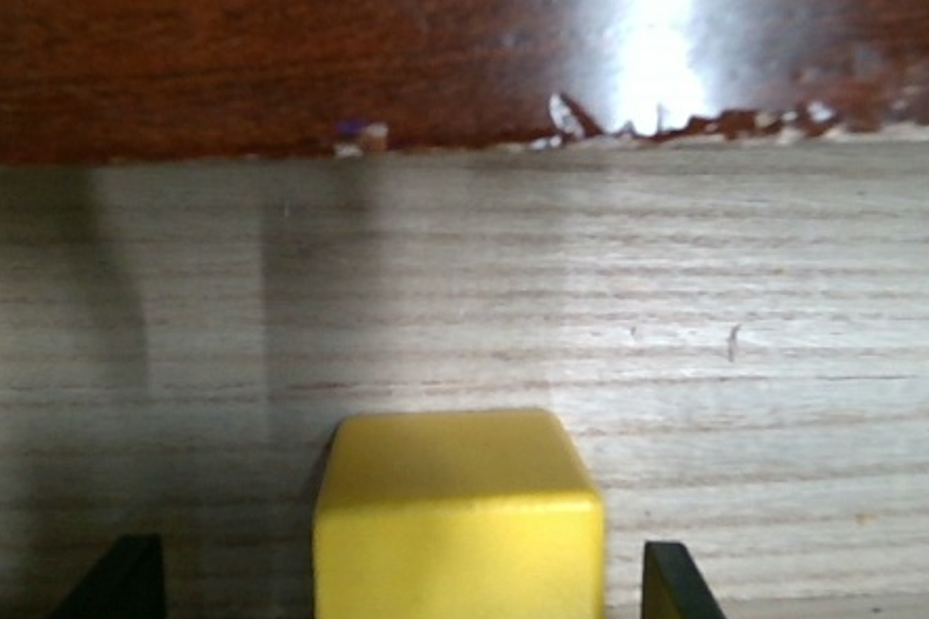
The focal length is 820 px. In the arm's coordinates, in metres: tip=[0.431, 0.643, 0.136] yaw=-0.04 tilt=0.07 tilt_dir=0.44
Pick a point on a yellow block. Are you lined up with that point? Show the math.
Yellow block: pixel (456, 518)
Spot straight below the gripper: (410, 560)
Offset right in the picture ≈ 0.008 m
Offset up in the picture ≈ 0.020 m
Picture right, in the arm's axes = (cos(yaw), sin(yaw)) = (cos(-0.04), sin(-0.04)) = (0.999, -0.040)
Picture up, in the arm's axes = (-sin(yaw), cos(yaw)) = (0.040, 0.999)
Move = offset right * picture right + offset up * picture up = 0.008 * (0.999, -0.040) + 0.020 * (0.040, 0.999) = (0.009, 0.020) m
Target = tip + move = (0.431, 0.643) + (0.009, 0.020) = (0.440, 0.663) m
Length of the move = sqrt(0.009^2 + 0.020^2) = 0.022 m
Lined up (within 0.02 m)? 0.022 >= 0.02, so no
